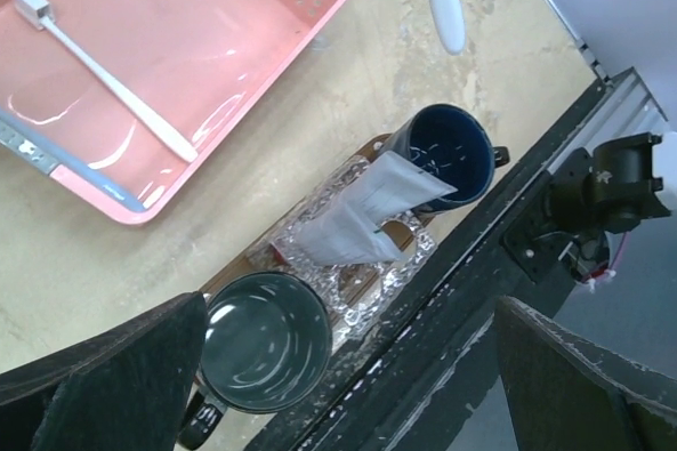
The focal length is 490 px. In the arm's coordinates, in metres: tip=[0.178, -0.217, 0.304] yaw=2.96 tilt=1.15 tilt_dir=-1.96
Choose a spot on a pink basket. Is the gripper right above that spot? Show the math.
Pink basket: pixel (196, 17)
Where the gripper would land: (213, 335)
Error right in the picture ≈ -0.042 m
Error up in the picture ≈ 0.288 m
Picture right, in the arm's axes = (cos(yaw), sin(yaw)) = (cos(2.96), sin(2.96)) = (-0.984, 0.181)
Picture up, in the arm's axes = (-sin(yaw), cos(yaw)) = (-0.181, -0.984)
Move = error right × picture right + error up × picture up = -0.042 × (-0.984, 0.181) + 0.288 × (-0.181, -0.984) = (-0.011, -0.291) m
New position = tip + move = (0.178, -0.217) + (-0.011, -0.291) = (0.167, -0.508) m
Distance to move = √((-0.011)² + (-0.291)²) = 0.291 m
Lined up (within 0.02 m)? 0.291 ≥ 0.02, so no
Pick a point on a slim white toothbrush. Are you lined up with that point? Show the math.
Slim white toothbrush: pixel (32, 3)
Where the gripper would land: (213, 335)
Error right in the picture ≈ -0.162 m
Error up in the picture ≈ 0.247 m
Picture right, in the arm's axes = (cos(yaw), sin(yaw)) = (cos(2.96), sin(2.96)) = (-0.984, 0.181)
Picture up, in the arm's axes = (-sin(yaw), cos(yaw)) = (-0.181, -0.984)
Move = error right × picture right + error up × picture up = -0.162 × (-0.984, 0.181) + 0.247 × (-0.181, -0.984) = (0.115, -0.272) m
New position = tip + move = (0.178, -0.217) + (0.115, -0.272) = (0.293, -0.489) m
Distance to move = √(0.115² + (-0.272)²) = 0.295 m
Lined up (within 0.02 m)? 0.295 ≥ 0.02, so no
